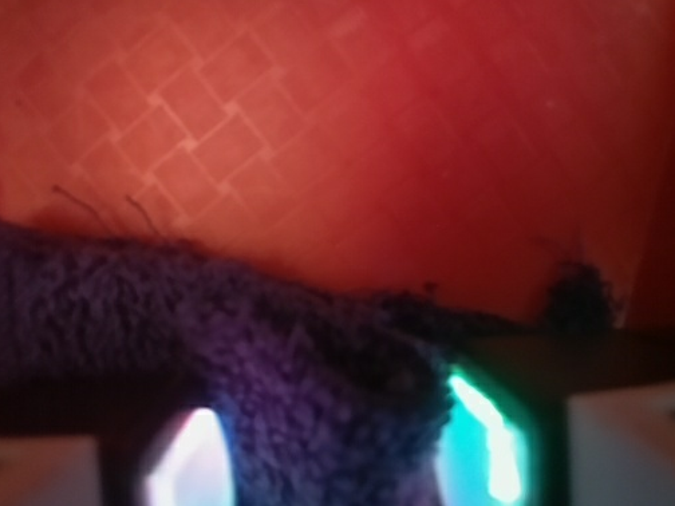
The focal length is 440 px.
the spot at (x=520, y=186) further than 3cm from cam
yes
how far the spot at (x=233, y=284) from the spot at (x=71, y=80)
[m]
The distance is about 0.037m.
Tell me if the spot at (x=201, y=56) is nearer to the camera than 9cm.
yes
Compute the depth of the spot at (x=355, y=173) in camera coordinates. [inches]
Roughly 2.4in from the viewpoint.
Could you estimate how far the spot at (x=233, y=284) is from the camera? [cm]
About 5.7cm from the camera.
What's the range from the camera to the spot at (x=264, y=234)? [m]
Around 0.062m.
